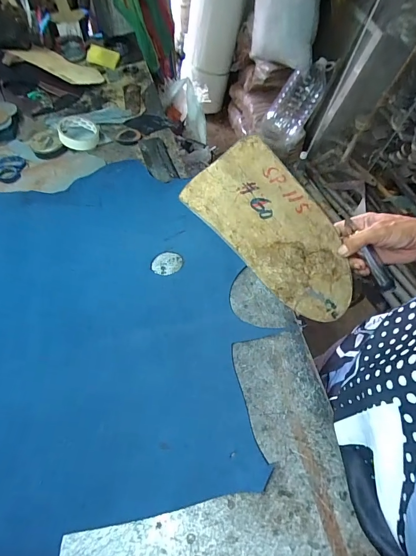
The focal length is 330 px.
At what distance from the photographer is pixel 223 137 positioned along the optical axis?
7.054 ft

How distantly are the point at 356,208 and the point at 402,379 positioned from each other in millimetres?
1583

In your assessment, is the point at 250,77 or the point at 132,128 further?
the point at 250,77

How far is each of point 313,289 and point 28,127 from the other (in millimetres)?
809

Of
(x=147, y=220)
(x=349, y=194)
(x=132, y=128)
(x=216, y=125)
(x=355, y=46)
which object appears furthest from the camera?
(x=216, y=125)

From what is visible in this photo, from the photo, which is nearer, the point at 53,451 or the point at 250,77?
the point at 53,451

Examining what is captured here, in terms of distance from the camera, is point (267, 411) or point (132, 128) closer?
point (267, 411)

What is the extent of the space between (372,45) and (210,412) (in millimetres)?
1672

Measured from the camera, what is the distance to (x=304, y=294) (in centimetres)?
46.3

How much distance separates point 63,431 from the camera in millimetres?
441

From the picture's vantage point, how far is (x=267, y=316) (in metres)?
0.510

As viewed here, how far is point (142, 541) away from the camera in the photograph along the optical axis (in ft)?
1.253

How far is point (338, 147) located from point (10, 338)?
171.4 centimetres

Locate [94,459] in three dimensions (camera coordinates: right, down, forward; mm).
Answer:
(-147, 233, 426)

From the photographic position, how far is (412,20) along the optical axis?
1.227 meters

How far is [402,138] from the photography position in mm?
1557

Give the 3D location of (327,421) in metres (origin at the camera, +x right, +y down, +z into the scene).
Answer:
(0.158, 0.189, 0.436)

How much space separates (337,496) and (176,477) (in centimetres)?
19.6

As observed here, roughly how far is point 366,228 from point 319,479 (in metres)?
0.335

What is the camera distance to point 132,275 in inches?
21.92

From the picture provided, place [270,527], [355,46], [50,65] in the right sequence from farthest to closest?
[355,46], [50,65], [270,527]

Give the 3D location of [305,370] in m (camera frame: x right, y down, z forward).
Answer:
(0.138, 0.131, 0.467)

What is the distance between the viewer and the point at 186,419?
0.448 m
